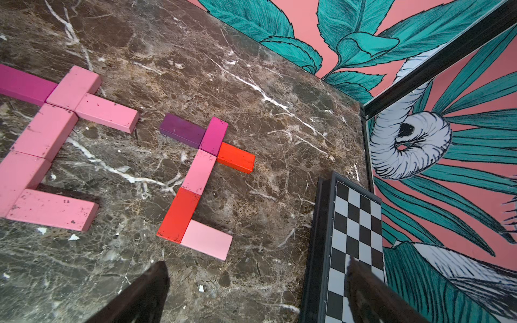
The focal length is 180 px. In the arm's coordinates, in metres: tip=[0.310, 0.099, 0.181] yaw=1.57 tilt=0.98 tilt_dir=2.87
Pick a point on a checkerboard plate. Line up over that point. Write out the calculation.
Checkerboard plate: pixel (356, 224)
Going straight down, the gripper lands at: (207, 264)
Offset right in the image ~ 0.243 m
Offset up in the image ~ 0.062 m
Image right, in the arm's axes = (cos(yaw), sin(yaw)) = (cos(1.57), sin(1.57)) = (0.001, 1.000)
Image up, in the arm's axes = (-sin(yaw), cos(yaw)) = (-1.000, 0.001)
Move = offset right * image right + offset up * image up = 0.243 * (0.001, 1.000) + 0.062 * (-1.000, 0.001) = (-0.062, 0.243) m
Target = tip + move = (0.310, 0.099) + (-0.062, 0.243) = (0.248, 0.342) m
Length of the move = sqrt((-0.062)**2 + 0.243**2) = 0.251 m
Lined up already (within 0.02 m)? 0.251 >= 0.02, so no
